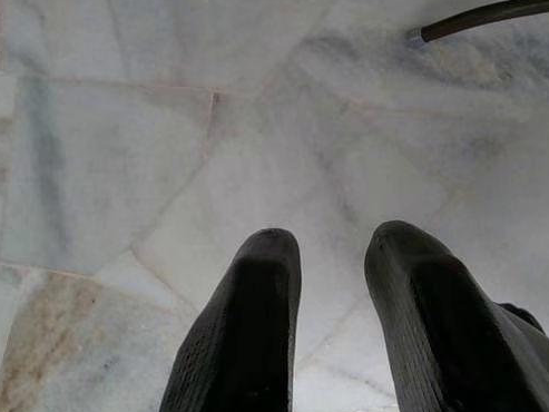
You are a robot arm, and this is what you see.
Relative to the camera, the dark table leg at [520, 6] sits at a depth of 514 mm.
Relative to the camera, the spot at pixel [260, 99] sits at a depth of 698 mm.
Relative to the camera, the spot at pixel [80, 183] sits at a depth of 770 mm.
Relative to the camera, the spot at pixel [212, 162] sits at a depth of 714 mm.
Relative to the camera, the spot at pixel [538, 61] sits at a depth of 610 mm.
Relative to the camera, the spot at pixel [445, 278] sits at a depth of 68 mm.
